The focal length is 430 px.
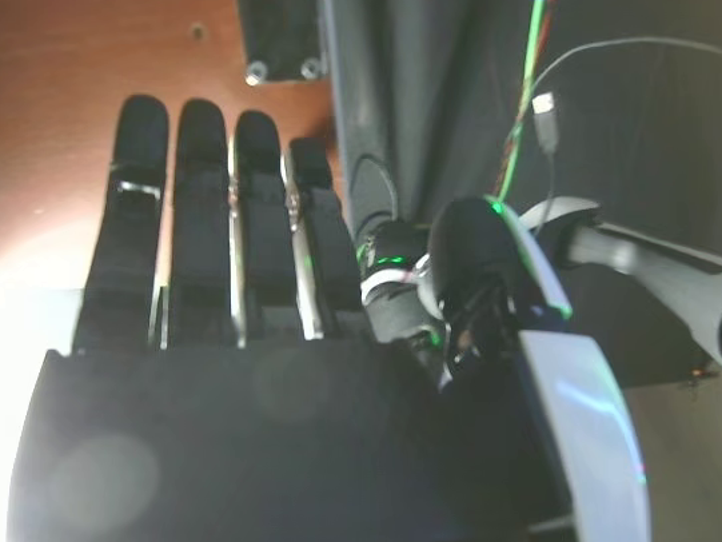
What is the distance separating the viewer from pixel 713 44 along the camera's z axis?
2.309ft

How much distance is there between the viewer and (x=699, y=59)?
0.713 meters

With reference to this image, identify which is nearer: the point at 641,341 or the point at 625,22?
the point at 625,22

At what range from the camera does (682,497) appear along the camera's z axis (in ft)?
3.718

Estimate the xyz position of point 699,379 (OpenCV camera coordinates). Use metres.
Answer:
(0.906, 0.289, 1.106)

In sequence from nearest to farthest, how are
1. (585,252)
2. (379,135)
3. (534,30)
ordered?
(534,30) → (585,252) → (379,135)

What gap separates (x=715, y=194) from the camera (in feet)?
2.762

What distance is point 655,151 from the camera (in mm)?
784

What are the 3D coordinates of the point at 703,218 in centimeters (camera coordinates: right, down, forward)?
(70.6, -10.9, 86.7)

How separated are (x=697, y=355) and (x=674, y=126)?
64.0 cm

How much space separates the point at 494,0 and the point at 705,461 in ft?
4.298

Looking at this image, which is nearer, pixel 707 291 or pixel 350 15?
pixel 707 291

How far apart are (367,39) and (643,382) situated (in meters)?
1.072

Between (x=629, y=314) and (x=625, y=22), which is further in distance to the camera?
(x=629, y=314)

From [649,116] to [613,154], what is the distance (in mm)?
83

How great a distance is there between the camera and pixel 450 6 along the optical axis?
65.4 centimetres

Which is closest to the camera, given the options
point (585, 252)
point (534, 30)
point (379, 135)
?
point (534, 30)

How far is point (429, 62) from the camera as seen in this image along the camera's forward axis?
0.694 m

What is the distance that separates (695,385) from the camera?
3.633ft

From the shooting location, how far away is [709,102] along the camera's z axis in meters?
0.749

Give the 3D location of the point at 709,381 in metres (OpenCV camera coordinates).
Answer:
(0.945, 0.297, 1.119)

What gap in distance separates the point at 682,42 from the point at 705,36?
0.050 m

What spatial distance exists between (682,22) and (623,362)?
29.47 inches
